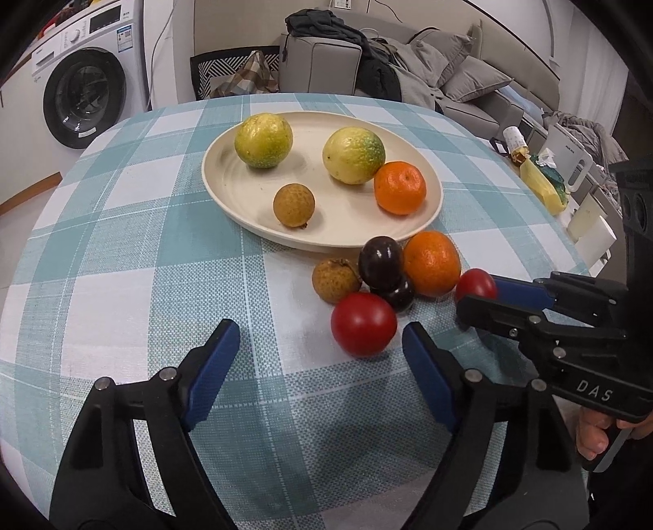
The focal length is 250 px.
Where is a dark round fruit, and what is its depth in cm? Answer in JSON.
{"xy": [382, 256], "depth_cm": 11.6}
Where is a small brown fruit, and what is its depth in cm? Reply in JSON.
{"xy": [336, 278], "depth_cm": 12.6}
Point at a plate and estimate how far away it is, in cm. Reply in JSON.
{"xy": [347, 216], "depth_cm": 18.3}
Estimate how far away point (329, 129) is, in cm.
25.5
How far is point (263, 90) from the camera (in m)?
1.18
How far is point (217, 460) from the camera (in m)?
0.08
